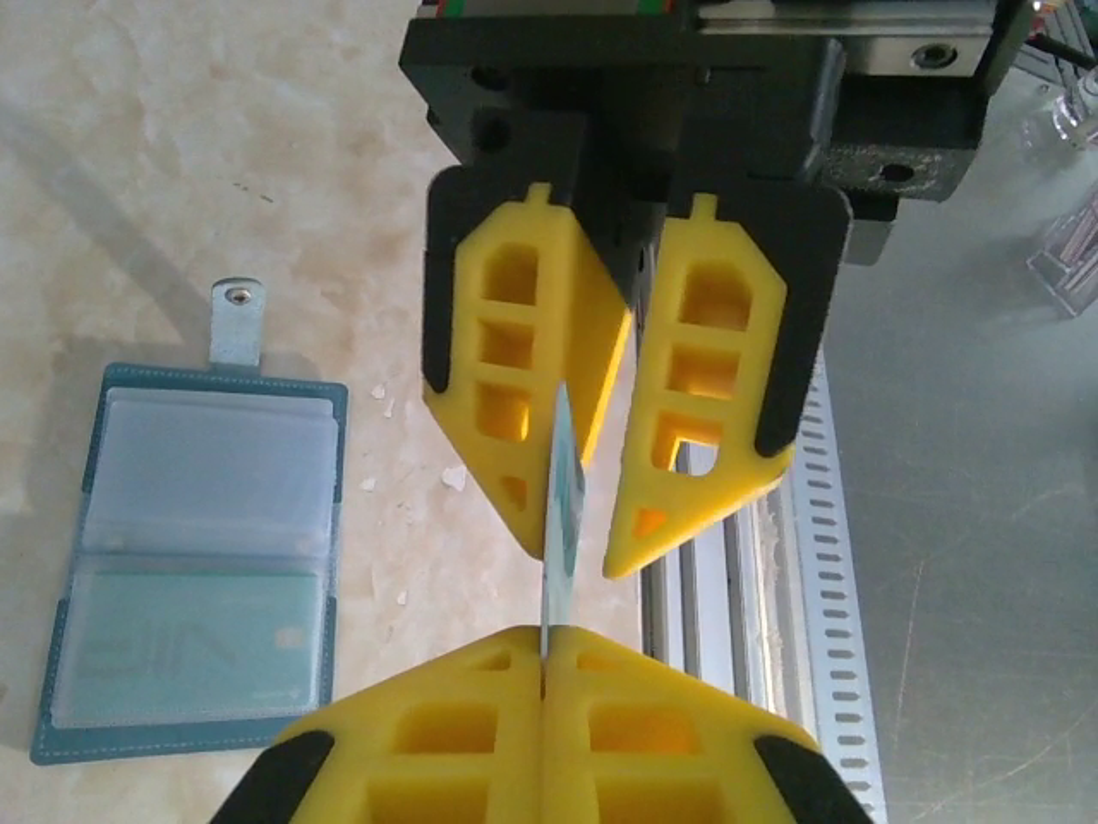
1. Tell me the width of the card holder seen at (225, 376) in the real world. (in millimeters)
104 millimeters.
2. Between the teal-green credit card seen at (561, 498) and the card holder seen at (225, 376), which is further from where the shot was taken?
The card holder.
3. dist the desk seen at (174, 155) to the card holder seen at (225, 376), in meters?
0.129 meters.
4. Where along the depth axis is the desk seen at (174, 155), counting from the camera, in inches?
13.5 inches.
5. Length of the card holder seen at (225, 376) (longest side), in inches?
7.5 inches.
